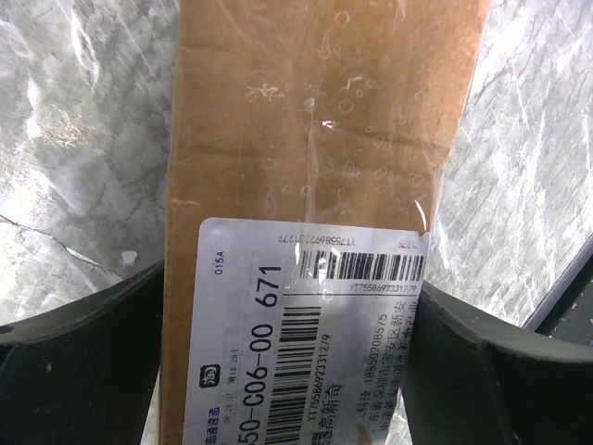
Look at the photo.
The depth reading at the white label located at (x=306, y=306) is 9.6 centimeters.
